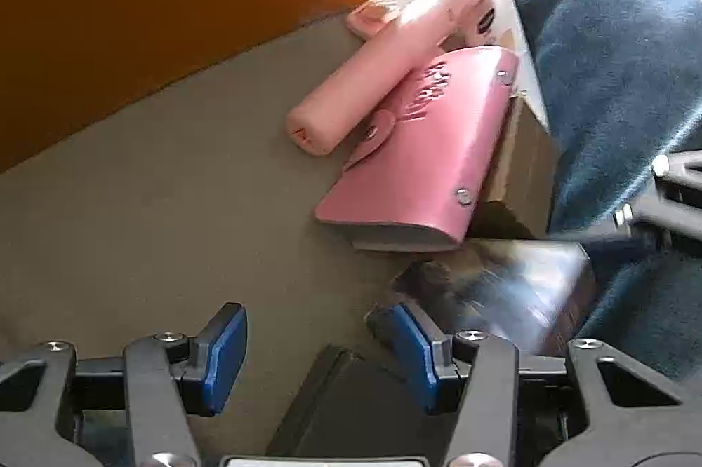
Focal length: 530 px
Question: Seen from the wrist camera, is moving the pink card holder located at [433, 150] toward the cushion located at [152, 227] a move to the right or to the left?
a: right
b: left
Answer: b

Question: To get the black box located at [356, 406] onto the cushion located at [152, 227], is the required image direction down or up?
a: down
b: up
Answer: b

Question: Which horizontal direction does the orange box located at [110, 3] take toward the pink card holder located at [433, 150] in this image, right or left?
a: left
b: right
Answer: b

